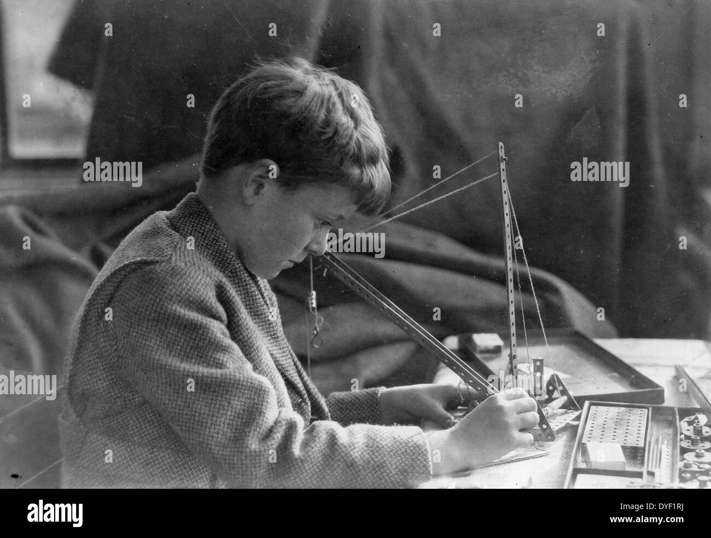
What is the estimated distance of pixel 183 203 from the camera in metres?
0.89

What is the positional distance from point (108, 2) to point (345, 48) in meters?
0.33

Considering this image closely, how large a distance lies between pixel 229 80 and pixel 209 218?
24 cm

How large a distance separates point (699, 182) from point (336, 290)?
0.55 metres

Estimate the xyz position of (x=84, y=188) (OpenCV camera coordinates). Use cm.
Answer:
(-38, -11, 104)

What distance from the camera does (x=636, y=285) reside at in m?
1.09

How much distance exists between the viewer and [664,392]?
1.02 m

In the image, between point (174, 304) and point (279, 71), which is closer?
point (174, 304)

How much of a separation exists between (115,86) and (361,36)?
13.7 inches

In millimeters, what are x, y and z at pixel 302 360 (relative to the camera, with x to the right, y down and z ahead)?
(-87, 149, 1203)

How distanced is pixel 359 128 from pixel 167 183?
0.32m

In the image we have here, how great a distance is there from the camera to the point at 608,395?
1001 mm

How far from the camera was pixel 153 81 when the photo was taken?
102cm

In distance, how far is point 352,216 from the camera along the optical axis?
102cm

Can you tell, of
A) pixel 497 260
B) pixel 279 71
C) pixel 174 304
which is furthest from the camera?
pixel 497 260

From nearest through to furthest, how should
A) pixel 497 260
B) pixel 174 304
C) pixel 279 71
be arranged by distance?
pixel 174 304
pixel 279 71
pixel 497 260

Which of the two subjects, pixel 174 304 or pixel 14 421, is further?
pixel 14 421

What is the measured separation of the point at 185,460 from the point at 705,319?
755 mm

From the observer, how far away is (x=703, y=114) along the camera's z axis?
1021mm

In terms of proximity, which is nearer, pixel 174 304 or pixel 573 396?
pixel 174 304

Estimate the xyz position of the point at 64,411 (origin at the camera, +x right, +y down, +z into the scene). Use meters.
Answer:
(-0.35, 0.17, 0.89)

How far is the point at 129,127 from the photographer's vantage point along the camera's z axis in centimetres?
103

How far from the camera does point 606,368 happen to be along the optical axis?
109 centimetres
